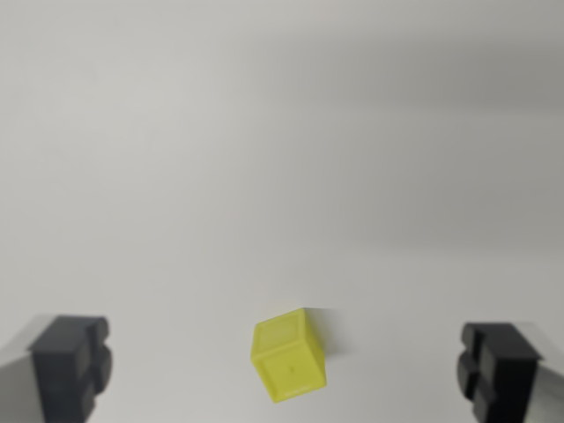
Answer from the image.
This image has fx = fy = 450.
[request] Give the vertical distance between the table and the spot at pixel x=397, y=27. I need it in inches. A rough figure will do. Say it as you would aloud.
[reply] zero inches
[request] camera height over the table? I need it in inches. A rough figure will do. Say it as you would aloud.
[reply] sixteen inches
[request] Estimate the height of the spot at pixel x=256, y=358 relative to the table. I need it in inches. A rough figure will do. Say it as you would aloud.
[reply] two inches
